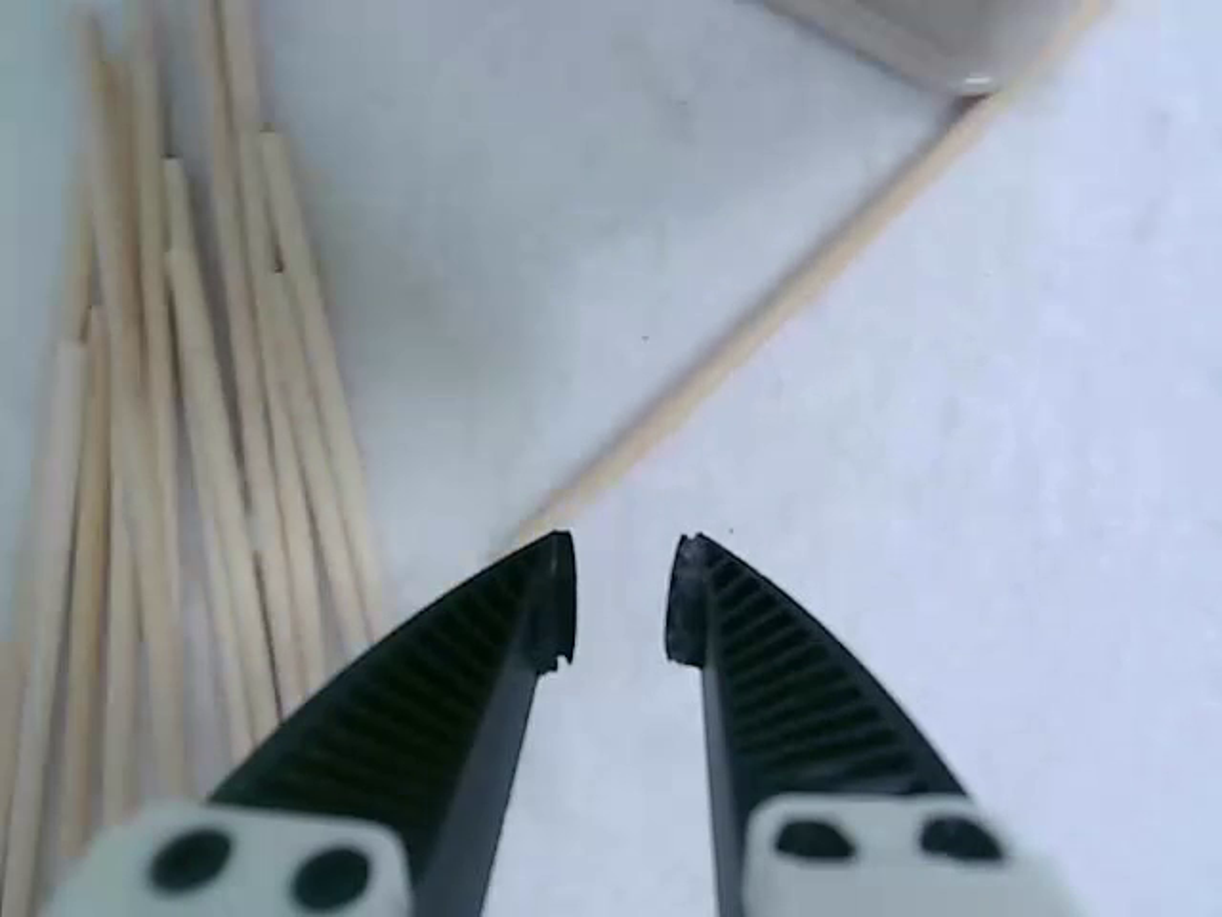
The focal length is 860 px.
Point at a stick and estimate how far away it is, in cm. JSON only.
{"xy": [287, 209], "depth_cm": 17.3}
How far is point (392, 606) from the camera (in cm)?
18.2
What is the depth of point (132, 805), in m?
0.186
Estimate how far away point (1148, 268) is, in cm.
17.5
